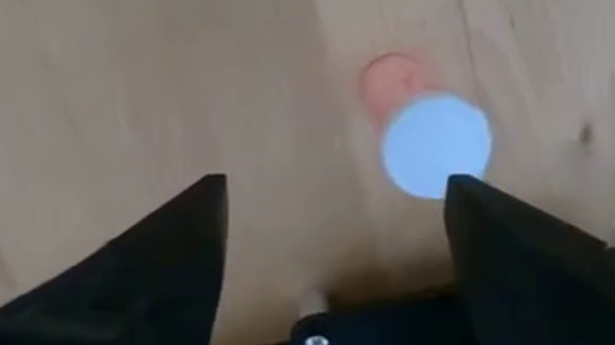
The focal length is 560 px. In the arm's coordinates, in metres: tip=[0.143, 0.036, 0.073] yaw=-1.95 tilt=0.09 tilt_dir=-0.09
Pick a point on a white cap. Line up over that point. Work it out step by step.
White cap: pixel (437, 143)
Spot straight below the gripper: (329, 87)
Gap right in the picture ≈ 0.024 m
Gap up in the picture ≈ 0.001 m
Picture right, in the arm's axes = (cos(yaw), sin(yaw)) = (cos(-1.95), sin(-1.95)) = (-0.370, -0.929)
Picture up, in the arm's axes = (-sin(yaw), cos(yaw)) = (0.929, -0.370)
Move = gap right × picture right + gap up × picture up = 0.024 × (-0.370, -0.929) + 0.001 × (0.929, -0.370) = (-0.008, -0.023) m
New position = tip + move = (0.143, 0.036) + (-0.008, -0.023) = (0.135, 0.013) m
Length of the move = √((-0.008)² + (-0.023)²) = 0.024 m
Lined up before the move (within 0.02 m)? 0.024 ≥ 0.02, so no
